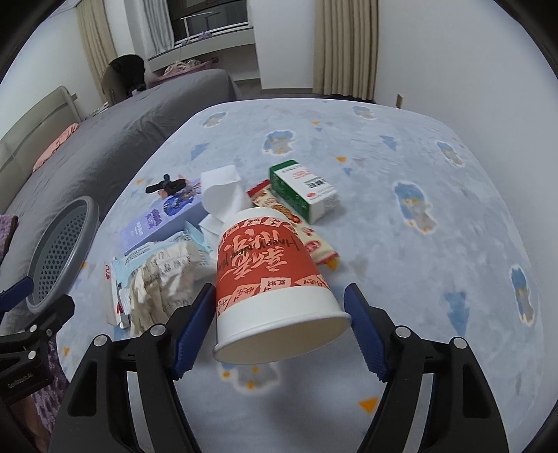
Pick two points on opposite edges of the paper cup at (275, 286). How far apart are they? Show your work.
Physical size ~ 5.6 cm
Endpoints: (216, 284), (329, 289)
Size in the image = sqrt((329 - 216)**2 + (289 - 284)**2) = 113 px
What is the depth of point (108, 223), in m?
0.260
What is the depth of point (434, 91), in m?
0.542
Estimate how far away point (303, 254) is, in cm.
11.3
